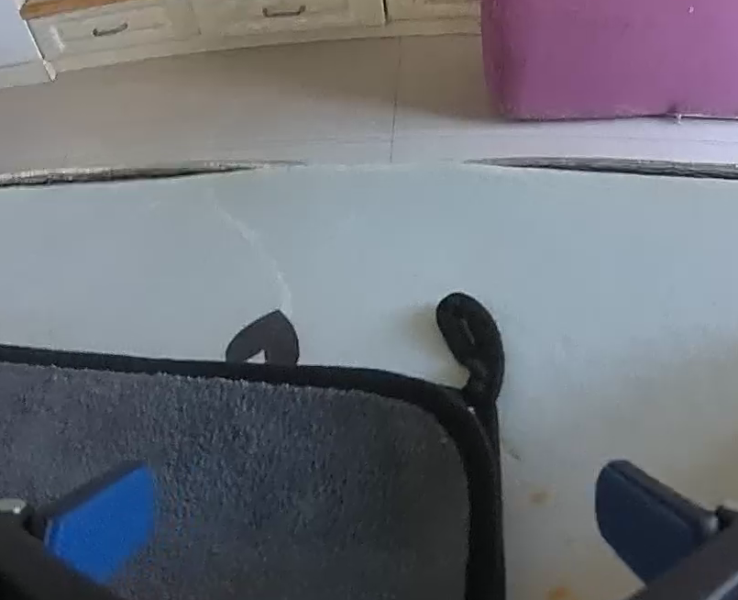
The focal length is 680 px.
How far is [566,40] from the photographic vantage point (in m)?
1.25

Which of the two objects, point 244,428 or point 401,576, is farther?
point 244,428

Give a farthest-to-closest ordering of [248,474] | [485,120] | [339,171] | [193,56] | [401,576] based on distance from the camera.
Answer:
[193,56] > [485,120] > [339,171] > [248,474] > [401,576]

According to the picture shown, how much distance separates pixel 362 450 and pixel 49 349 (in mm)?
134

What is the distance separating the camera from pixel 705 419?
207 mm

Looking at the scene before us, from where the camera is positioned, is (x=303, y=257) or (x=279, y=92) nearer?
(x=303, y=257)

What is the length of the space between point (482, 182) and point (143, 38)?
165.5 centimetres

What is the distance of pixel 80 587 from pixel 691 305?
0.748ft

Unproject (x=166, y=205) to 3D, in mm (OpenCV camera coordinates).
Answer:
(-91, -42, 296)

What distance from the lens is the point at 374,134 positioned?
1434 mm

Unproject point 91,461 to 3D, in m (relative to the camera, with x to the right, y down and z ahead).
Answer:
(-0.095, 0.055, 0.216)

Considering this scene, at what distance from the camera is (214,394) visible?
0.23 m

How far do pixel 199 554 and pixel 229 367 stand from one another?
68mm

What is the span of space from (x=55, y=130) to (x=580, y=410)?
172.2 centimetres

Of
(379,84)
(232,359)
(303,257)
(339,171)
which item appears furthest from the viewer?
(379,84)

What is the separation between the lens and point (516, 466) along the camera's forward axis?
20.8cm

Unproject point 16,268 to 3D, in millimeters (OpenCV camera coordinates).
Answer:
(-164, -15, 287)

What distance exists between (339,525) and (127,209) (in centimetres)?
18.2

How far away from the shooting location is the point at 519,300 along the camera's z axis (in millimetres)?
244

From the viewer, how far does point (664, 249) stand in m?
0.25

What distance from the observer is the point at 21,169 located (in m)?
1.56

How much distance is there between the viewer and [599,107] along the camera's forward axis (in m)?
1.36

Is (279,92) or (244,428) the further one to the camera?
(279,92)
